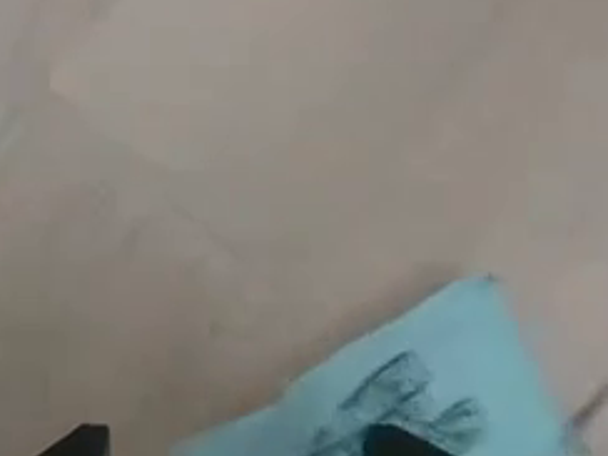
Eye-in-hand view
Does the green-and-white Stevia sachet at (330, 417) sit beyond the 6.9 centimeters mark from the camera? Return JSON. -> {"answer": true}
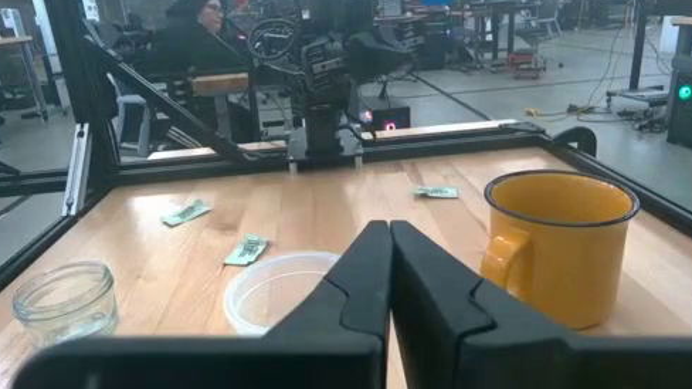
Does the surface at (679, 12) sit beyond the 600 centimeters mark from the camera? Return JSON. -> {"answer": false}
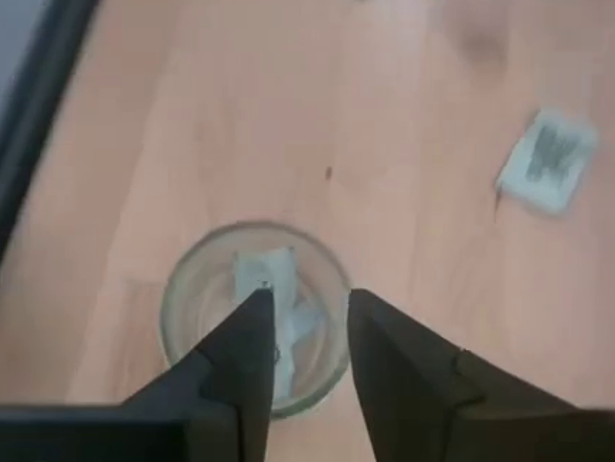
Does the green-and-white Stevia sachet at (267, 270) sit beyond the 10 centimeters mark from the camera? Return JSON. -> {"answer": true}
